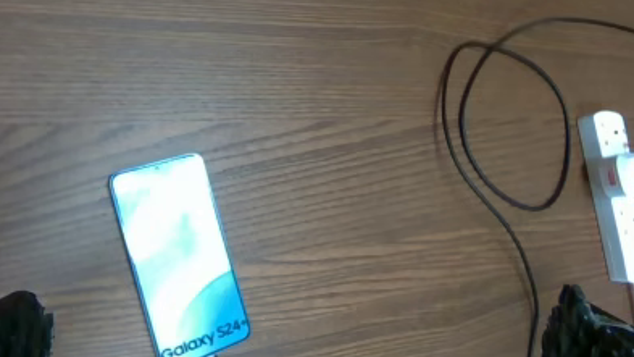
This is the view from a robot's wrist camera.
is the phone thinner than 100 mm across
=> Yes.
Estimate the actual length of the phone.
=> 156 mm.
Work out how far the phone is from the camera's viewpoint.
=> 418 mm.
